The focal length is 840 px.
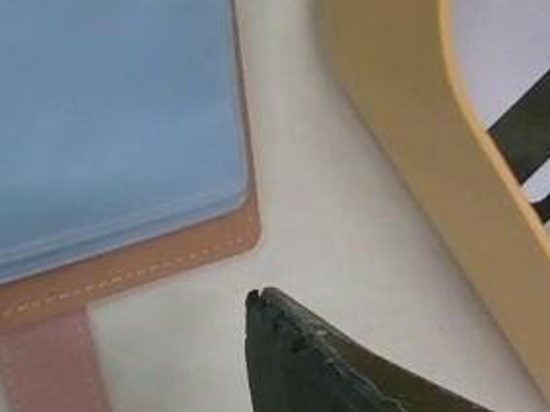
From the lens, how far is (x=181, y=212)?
6.83 inches

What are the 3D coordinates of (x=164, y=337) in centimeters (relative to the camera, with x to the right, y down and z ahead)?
(-2.5, 2.9, 18.5)

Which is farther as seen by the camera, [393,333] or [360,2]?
[393,333]

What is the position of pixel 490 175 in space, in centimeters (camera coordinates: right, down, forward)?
(3.7, -0.5, 16.2)

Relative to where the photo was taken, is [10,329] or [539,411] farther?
[539,411]

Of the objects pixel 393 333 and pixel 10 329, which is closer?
pixel 10 329

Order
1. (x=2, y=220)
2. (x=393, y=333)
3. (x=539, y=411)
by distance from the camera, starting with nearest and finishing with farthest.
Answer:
(x=2, y=220)
(x=393, y=333)
(x=539, y=411)

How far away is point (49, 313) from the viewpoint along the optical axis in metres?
0.168

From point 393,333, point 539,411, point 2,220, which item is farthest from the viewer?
point 539,411

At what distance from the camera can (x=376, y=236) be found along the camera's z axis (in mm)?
206

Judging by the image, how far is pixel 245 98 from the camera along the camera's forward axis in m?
0.176

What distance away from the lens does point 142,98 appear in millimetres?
158

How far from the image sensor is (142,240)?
0.573ft

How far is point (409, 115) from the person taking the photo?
0.168 metres

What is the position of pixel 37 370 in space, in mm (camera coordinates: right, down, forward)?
(-49, 35, 171)

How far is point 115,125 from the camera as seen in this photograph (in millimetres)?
156

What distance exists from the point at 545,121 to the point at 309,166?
46 mm

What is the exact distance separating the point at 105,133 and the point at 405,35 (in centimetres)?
5.5

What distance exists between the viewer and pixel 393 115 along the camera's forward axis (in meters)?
0.174

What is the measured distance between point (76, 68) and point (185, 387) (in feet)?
0.261

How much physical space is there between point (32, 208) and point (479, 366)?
0.131 meters

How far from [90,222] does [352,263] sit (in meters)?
0.070
